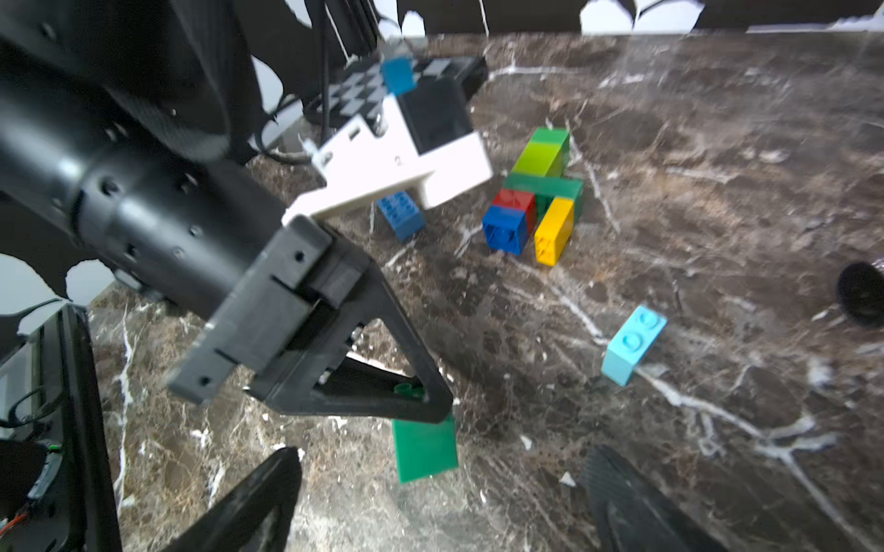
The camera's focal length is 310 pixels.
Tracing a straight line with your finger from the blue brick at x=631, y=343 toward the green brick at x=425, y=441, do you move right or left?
Left.

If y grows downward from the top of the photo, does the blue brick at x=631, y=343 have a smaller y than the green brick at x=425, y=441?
Yes.

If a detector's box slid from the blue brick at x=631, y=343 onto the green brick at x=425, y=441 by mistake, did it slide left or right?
Left.

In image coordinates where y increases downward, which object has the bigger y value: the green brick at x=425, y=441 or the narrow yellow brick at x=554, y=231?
The green brick.

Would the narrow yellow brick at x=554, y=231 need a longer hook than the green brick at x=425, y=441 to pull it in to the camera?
Yes.

